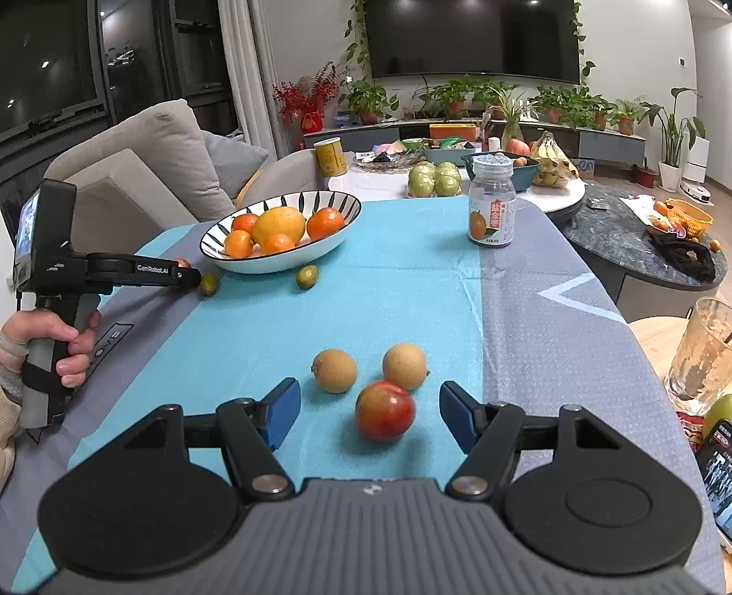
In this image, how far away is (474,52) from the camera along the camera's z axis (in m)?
1.92

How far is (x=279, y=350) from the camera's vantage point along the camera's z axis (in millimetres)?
240

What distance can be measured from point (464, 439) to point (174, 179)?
2.368 ft

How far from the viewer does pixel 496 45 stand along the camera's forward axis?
6.075ft

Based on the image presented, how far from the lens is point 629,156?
1.99 meters

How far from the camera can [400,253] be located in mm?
333

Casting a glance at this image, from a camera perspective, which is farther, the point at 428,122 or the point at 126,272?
the point at 428,122

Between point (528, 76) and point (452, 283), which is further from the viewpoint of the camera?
point (528, 76)

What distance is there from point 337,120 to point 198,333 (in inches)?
97.12

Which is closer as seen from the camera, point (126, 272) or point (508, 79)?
point (126, 272)

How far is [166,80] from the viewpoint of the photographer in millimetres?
1382

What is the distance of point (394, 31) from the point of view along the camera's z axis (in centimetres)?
189.2

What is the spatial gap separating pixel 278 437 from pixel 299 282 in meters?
0.21

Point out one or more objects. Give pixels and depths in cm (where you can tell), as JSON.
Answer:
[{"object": "glass", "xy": [702, 355]}, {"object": "orange label", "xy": [494, 206], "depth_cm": 30.1}, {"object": "phone", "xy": [718, 476]}, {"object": "red plum", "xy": [385, 410], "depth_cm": 15.9}]

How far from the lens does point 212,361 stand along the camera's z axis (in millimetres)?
236

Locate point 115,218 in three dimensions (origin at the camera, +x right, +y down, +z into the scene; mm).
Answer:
(-536, -181, 553)

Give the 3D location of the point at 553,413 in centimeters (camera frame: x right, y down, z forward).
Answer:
(10.4, 6.2, 16.5)

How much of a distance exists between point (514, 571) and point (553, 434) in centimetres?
5.2
